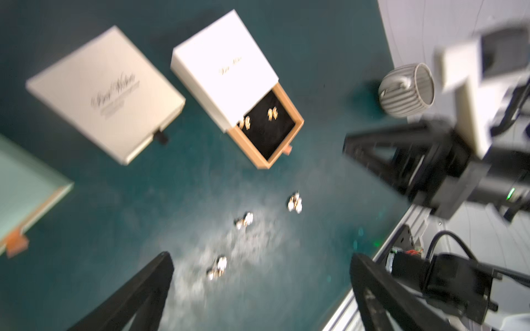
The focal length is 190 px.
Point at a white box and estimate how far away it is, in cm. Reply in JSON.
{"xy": [103, 87], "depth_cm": 15.3}
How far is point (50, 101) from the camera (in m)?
0.138
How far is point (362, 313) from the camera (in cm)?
8.5
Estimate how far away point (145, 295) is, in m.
0.075
